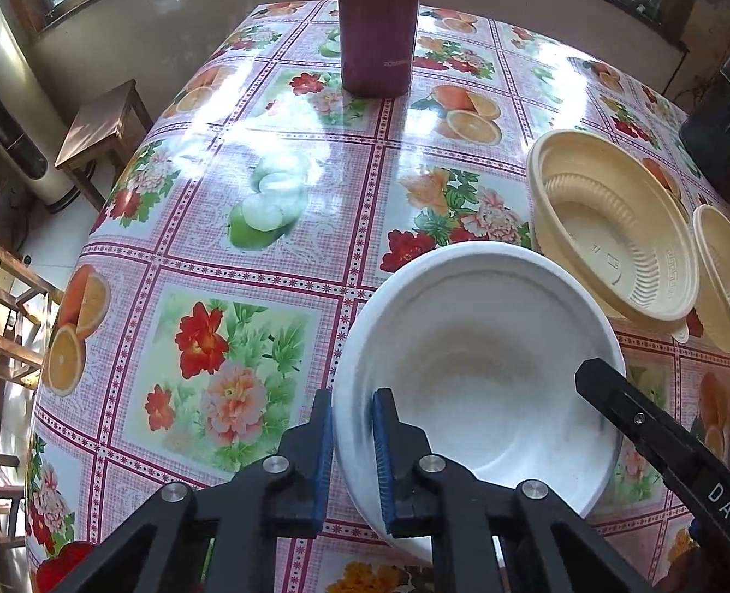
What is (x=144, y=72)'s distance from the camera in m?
0.959

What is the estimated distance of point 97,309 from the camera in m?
0.164

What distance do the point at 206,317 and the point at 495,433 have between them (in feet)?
0.534

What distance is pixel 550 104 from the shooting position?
10.63 inches

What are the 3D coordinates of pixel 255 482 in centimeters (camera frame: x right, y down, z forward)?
(-2.5, 4.3, 6.6)

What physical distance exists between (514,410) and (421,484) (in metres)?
0.101

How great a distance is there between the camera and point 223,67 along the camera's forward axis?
0.882 ft

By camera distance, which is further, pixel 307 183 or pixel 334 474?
pixel 307 183

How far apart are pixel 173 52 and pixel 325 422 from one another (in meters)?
1.486

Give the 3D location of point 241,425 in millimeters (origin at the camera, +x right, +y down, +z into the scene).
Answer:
(-61, 63, 150)

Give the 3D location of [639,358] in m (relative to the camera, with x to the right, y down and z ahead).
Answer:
(0.182, 0.038, 0.166)

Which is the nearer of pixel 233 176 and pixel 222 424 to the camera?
pixel 222 424

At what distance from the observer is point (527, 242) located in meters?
0.196

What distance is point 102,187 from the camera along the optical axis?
1.028 metres

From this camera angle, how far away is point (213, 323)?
0.170 metres

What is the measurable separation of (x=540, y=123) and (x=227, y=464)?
1.162 feet

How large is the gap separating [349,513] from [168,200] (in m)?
0.221

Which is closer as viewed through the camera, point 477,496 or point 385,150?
point 477,496

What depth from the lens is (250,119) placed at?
23.5cm

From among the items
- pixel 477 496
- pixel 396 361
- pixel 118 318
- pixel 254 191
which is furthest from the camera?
pixel 254 191

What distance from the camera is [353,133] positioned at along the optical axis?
0.756 ft

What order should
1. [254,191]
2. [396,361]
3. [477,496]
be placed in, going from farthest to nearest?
[254,191]
[396,361]
[477,496]

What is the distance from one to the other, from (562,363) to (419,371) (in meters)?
0.070
